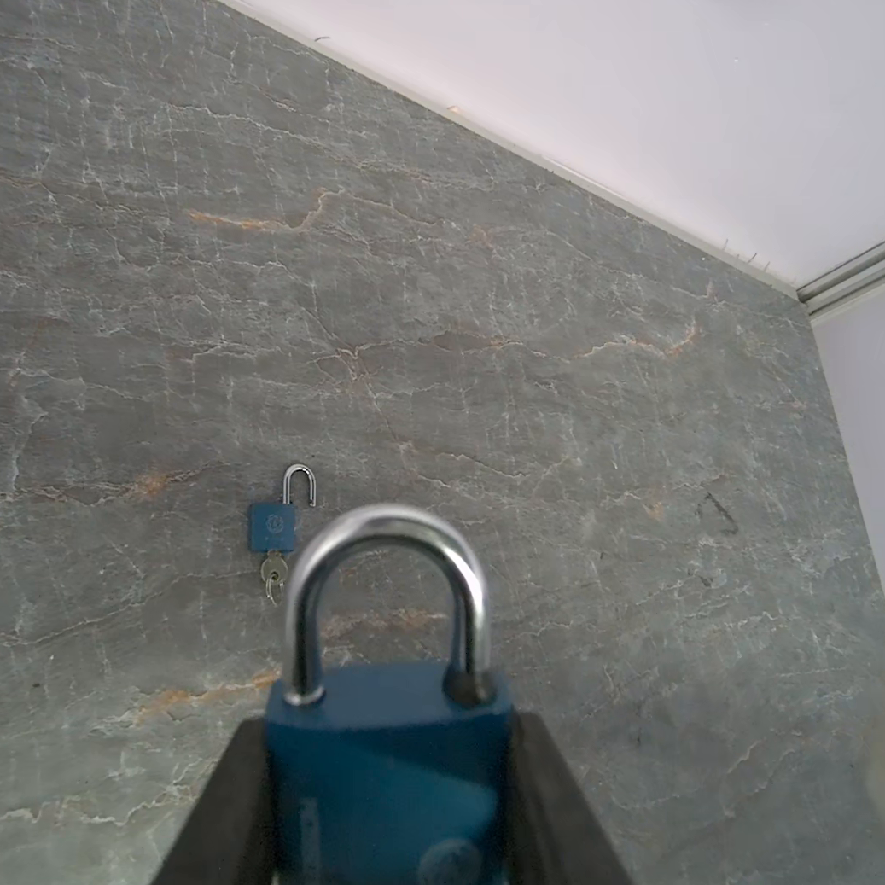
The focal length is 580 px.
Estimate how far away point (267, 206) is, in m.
0.397
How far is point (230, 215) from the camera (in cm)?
38.2
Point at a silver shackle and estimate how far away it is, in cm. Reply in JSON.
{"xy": [375, 526], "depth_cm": 9.1}
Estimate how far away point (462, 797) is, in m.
0.082
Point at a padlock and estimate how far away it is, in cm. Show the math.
Pixel: (392, 739)
Opposite edges: (265, 717), (509, 717)
Apparent size = 509 − 265 = 244 px
True size ≈ 3.6 cm
Distance = focal length × true size ÷ apparent size = 580 × 3.6 ÷ 244 = 8.6 cm
